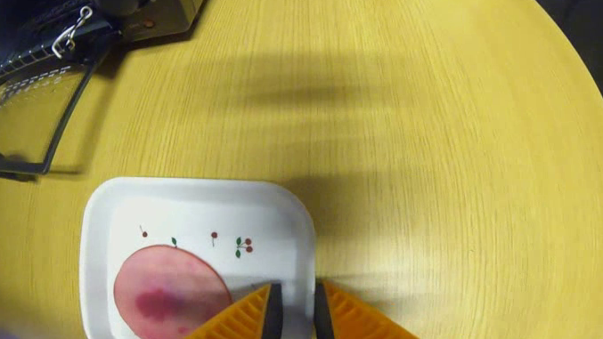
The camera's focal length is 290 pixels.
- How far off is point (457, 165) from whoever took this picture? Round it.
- Around 7 inches.
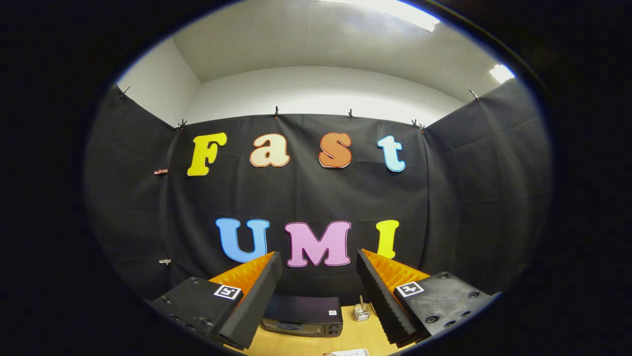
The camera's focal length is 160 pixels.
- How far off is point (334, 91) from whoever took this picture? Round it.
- Around 45 inches.
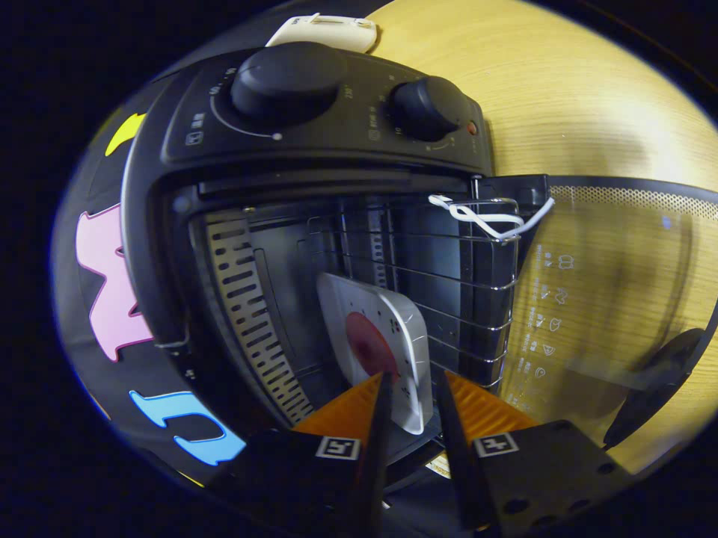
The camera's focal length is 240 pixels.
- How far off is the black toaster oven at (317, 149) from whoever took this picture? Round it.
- Around 3 inches.
